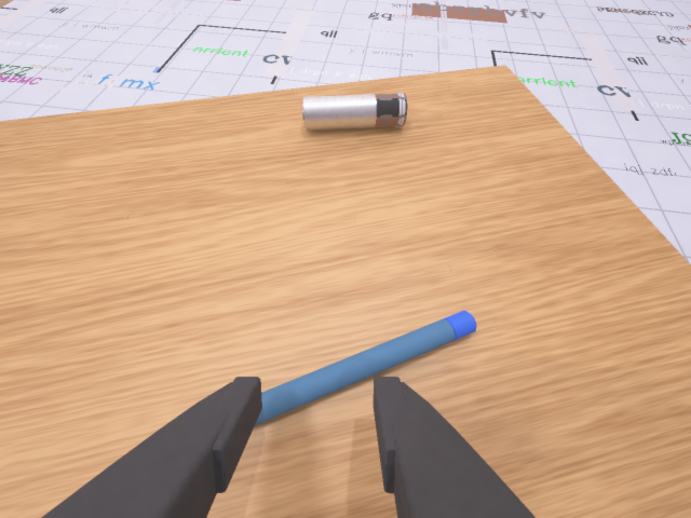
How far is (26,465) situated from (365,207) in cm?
18.3

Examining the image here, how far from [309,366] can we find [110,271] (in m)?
0.116

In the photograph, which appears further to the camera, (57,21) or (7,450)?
(57,21)

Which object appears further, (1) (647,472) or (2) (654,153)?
(2) (654,153)

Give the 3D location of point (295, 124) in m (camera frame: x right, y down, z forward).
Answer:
(-0.037, -0.098, 0.214)

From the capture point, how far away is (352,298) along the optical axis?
0.478ft

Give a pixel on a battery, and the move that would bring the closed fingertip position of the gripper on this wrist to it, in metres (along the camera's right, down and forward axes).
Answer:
(354, 111), offset (0.015, -0.142, 0.101)

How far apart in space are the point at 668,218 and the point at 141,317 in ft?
0.988

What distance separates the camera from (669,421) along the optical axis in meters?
0.120

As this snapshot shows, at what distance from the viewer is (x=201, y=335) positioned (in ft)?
0.445

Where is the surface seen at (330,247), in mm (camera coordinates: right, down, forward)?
(-8, -6, 161)

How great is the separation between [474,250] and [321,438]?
120 mm

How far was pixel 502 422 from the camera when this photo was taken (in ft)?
0.391

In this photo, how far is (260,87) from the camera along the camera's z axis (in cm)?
24.1

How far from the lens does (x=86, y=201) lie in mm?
175

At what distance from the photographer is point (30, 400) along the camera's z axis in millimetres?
121

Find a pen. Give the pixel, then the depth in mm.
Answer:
(364, 365), 120 mm

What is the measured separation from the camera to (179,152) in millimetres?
197

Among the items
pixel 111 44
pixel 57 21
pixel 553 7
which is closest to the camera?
pixel 111 44
